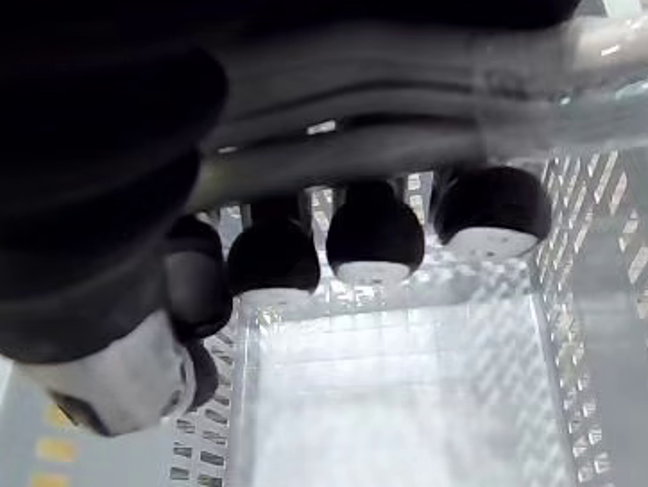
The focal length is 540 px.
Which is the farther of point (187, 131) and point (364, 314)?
point (364, 314)

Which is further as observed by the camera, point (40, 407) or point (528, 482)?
point (528, 482)

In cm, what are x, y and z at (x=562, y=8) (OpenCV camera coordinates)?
(3.1, -3.1, 7.8)

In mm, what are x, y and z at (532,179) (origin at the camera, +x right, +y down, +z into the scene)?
(36, -11, 99)

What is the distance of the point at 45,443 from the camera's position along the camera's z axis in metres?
0.200

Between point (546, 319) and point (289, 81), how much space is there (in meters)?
0.317

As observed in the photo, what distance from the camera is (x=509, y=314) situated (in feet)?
1.241

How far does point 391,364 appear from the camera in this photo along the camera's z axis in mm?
379

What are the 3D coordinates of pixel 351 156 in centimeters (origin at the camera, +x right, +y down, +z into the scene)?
(0.4, -1.4, 9.3)

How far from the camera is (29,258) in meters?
0.058

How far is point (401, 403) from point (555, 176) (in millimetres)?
172

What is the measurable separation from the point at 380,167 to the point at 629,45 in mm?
38

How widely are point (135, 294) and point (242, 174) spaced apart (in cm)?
3.3

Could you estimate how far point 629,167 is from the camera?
0.207 meters

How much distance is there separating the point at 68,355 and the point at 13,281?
0.65 inches

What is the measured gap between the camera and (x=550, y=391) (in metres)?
0.348

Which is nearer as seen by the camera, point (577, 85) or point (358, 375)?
point (577, 85)

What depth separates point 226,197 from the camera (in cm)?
10.1

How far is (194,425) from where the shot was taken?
313mm

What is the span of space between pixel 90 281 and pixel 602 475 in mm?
286

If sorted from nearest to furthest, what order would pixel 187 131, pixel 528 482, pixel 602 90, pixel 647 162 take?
pixel 187 131 < pixel 602 90 < pixel 647 162 < pixel 528 482

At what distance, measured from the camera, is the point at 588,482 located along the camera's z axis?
29.5 centimetres

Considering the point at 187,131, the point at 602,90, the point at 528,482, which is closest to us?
the point at 187,131
